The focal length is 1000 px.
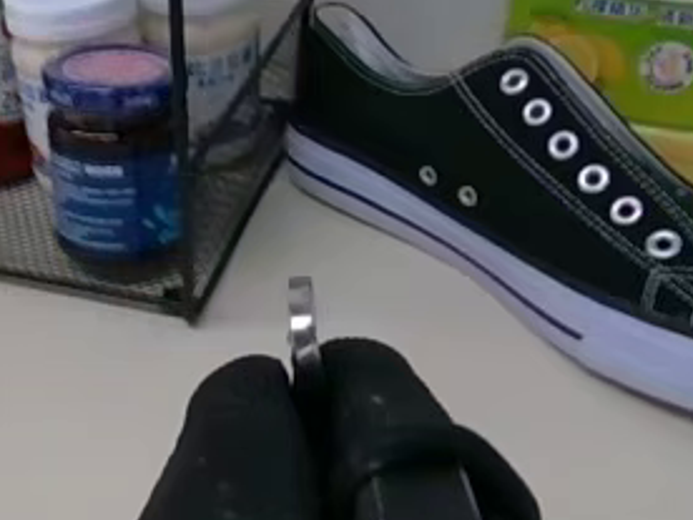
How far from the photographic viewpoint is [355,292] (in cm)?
40.5

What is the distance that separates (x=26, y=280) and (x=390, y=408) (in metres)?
0.35

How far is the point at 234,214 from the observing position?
442 millimetres

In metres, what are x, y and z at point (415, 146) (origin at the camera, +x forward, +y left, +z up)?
(0.414, -0.027, 0.045)

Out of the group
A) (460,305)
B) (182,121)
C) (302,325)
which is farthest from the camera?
(460,305)

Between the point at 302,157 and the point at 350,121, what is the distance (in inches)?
1.27

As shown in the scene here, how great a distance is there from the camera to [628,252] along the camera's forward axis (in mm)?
358

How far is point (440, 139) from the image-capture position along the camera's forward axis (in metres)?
0.41

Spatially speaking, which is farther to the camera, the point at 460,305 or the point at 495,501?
the point at 460,305

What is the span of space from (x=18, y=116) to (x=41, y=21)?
64mm

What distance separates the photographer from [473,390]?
1.187 feet

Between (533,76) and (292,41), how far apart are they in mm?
131

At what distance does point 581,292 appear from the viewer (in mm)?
366

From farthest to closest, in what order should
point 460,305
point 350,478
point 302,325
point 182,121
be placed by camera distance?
point 460,305, point 182,121, point 302,325, point 350,478

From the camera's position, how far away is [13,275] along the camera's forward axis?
39.7 centimetres

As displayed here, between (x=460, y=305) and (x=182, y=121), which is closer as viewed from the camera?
(x=182, y=121)

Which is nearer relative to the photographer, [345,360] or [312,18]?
[345,360]

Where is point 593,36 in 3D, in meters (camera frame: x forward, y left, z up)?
(0.434, -0.101, 0.092)

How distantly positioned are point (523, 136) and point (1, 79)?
22.5 centimetres

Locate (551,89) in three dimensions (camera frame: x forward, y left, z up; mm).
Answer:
(390, -75, 64)

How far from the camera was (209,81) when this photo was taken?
0.44 meters

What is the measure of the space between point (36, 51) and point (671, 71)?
0.855ft

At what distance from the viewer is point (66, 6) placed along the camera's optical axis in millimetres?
392
